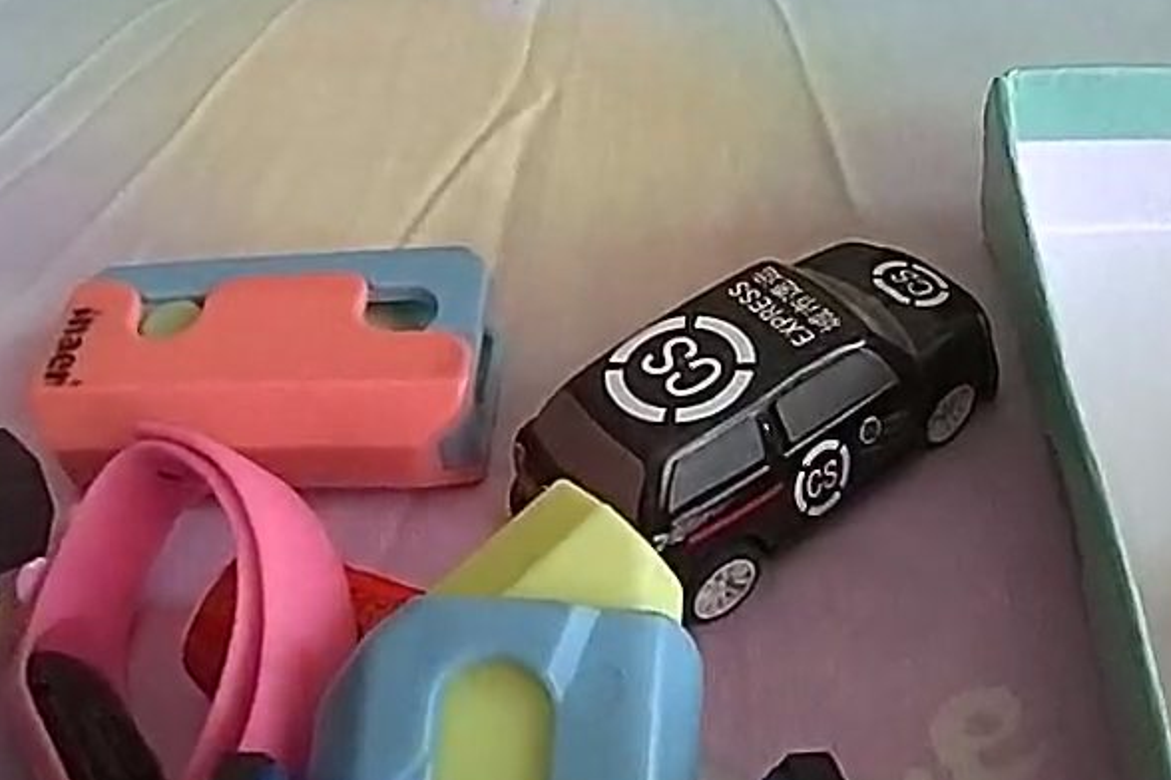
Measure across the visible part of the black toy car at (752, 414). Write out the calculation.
Actual size: about 3.4 cm
Endpoints: (669, 310), (832, 514)
Apparent size = sqrt((832 - 669)^2 + (514 - 310)^2) = 261 px
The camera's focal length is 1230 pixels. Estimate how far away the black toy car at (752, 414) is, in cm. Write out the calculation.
Distance from the camera = focal length * actual size / apparent size = 1230 * 3.4 / 261 = 16.0 cm
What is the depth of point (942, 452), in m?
0.167
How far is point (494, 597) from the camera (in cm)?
11.9
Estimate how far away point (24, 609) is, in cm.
16.0
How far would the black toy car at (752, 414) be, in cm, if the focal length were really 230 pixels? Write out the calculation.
Distance from the camera = focal length * actual size / apparent size = 230 * 3.4 / 261 = 3.0 cm
